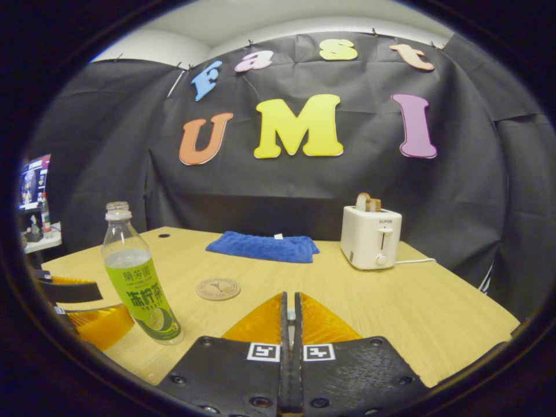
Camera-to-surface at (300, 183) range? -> ~0.665 metres
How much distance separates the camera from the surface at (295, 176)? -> ~0.671 metres
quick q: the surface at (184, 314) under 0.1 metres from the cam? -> No
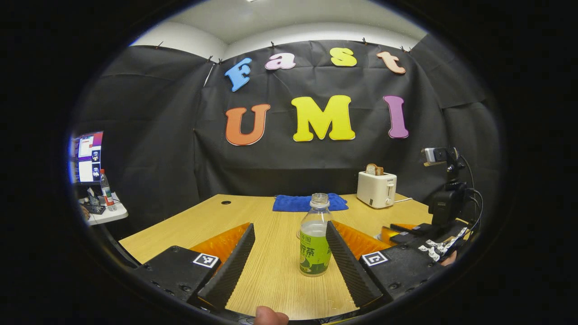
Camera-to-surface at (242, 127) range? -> ~0.795 metres
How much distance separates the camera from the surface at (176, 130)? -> ~0.671 metres
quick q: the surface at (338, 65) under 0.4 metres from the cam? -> No
